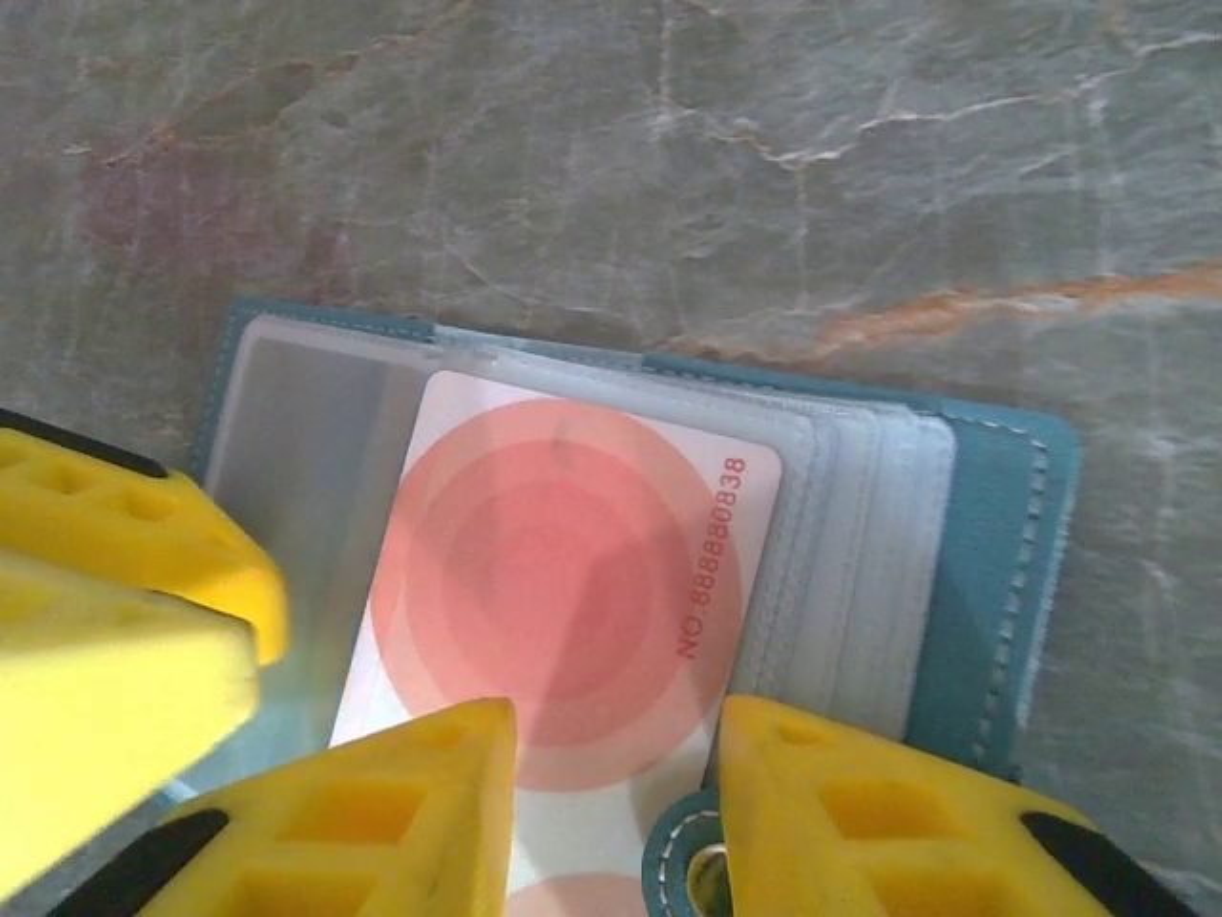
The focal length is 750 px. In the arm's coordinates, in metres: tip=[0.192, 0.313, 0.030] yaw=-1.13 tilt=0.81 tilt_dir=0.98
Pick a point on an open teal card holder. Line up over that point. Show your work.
Open teal card holder: at (993, 554)
Going straight down, the gripper lands at: (659, 722)
Offset right in the image ≈ 0.043 m
Offset up in the image ≈ 0.022 m
Image right, in the arm's axes = (cos(yaw), sin(yaw)) = (cos(-1.13), sin(-1.13)) = (0.427, -0.904)
Image up, in the arm's axes = (-sin(yaw), cos(yaw)) = (0.904, 0.427)
Move = offset right × image right + offset up × image up = 0.043 × (0.427, -0.904) + 0.022 × (0.904, 0.427) = (0.038, -0.029) m
Target = tip + move = (0.192, 0.313) + (0.038, -0.029) = (0.230, 0.284) m
Length of the move = √(0.038² + (-0.029)²) = 0.048 m
Lined up before moving (within 0.02 m)? 0.048 ≥ 0.02, so no
